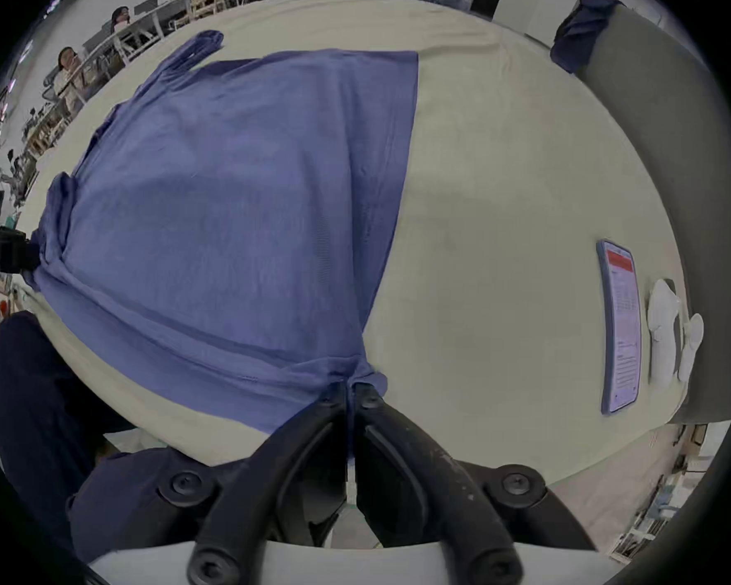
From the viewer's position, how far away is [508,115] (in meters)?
0.173

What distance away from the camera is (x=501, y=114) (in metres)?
0.172

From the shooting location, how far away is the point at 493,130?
0.167 m

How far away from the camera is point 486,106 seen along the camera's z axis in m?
0.173

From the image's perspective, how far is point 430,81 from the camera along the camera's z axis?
173 millimetres

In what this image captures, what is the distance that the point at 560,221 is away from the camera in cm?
16.2
